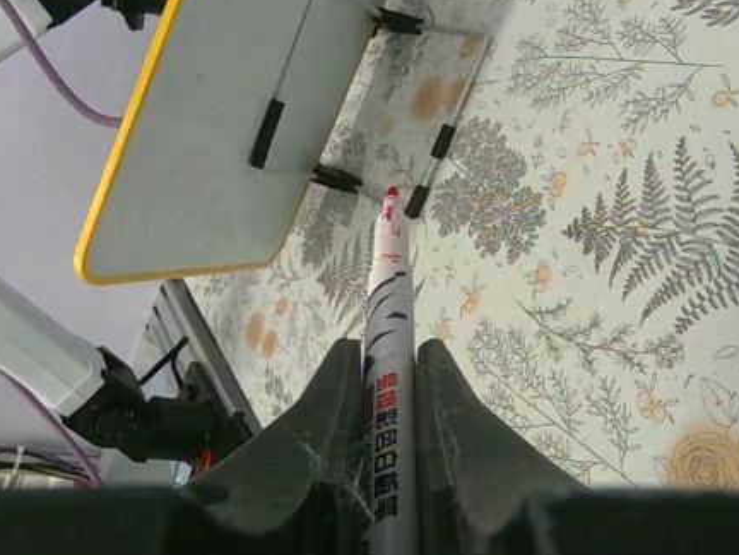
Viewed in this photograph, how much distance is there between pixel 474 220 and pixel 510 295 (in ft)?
0.23

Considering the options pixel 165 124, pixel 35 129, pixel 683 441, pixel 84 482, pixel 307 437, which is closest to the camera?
pixel 307 437

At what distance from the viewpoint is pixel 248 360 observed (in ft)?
2.48

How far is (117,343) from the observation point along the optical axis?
104.0 centimetres

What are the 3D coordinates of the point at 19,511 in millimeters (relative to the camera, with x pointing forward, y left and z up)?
(33, 15, -10)

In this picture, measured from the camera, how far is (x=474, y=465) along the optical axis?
3.23 inches

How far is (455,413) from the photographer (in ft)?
0.33

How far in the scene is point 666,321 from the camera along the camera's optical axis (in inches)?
14.63

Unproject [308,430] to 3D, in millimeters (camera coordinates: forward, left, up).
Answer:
(93, 8, -19)

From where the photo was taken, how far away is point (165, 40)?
0.43 metres

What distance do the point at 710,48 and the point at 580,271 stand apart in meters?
0.14

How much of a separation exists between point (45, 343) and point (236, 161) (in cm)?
25.1

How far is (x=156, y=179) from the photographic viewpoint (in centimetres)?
48.5

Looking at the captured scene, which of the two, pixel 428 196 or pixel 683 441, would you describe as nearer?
pixel 683 441

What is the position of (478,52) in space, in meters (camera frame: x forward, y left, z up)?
(0.552, -0.082, 0.170)

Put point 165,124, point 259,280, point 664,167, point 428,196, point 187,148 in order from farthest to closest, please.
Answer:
point 259,280
point 428,196
point 187,148
point 165,124
point 664,167

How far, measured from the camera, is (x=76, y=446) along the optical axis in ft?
3.48

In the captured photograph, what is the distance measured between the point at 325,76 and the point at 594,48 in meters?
0.22

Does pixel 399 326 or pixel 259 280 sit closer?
pixel 399 326

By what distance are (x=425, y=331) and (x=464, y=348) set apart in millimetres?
46

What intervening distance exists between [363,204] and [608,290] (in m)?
0.28

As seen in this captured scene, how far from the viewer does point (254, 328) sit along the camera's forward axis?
76.2 centimetres

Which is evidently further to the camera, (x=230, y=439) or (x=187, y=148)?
(x=230, y=439)
